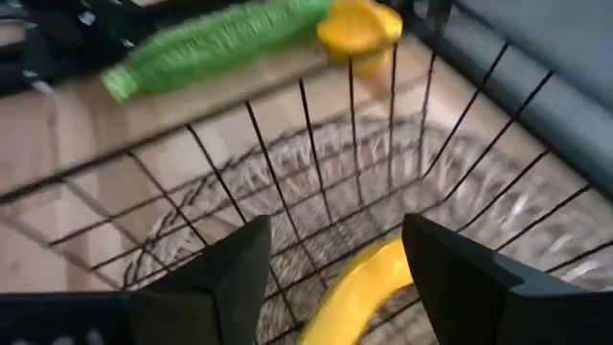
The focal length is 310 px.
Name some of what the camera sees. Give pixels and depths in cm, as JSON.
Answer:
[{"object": "banana", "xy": [359, 287], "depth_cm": 17.3}]

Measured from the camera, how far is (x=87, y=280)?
236 millimetres

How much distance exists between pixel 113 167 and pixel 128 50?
0.159 meters

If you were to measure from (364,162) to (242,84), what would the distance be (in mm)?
164

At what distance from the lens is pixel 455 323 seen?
0.246 feet

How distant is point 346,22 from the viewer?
0.326 metres

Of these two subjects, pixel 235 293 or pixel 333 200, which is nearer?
pixel 235 293

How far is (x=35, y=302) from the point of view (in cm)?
3.5

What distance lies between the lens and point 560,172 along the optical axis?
25.4cm

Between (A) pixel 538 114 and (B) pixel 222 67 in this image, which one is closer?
(A) pixel 538 114

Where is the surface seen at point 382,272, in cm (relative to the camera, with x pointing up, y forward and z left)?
(-5.7, 17.8, -4.0)

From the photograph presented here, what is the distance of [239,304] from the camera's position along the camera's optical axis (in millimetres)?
72

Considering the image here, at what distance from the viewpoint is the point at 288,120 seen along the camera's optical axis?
308 millimetres

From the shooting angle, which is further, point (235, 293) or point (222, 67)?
point (222, 67)

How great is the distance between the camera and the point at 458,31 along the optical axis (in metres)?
0.354

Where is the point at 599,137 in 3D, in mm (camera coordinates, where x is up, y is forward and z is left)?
(30, 269, -249)

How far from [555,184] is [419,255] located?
0.226m

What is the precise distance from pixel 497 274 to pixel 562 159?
0.864 ft
